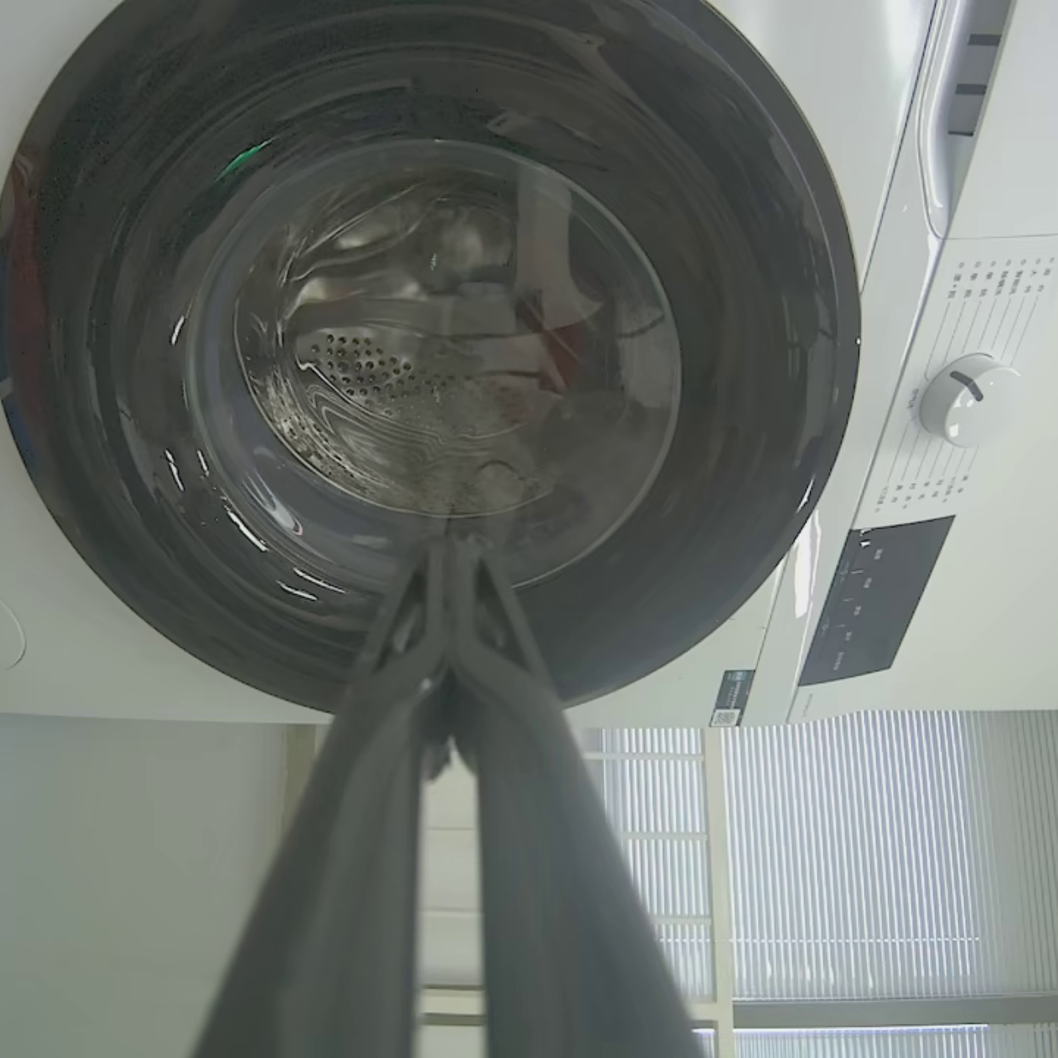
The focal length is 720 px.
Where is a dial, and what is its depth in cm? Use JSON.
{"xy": [972, 398], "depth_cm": 45.0}
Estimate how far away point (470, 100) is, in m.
0.36
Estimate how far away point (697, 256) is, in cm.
38.9
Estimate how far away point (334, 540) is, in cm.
54.5
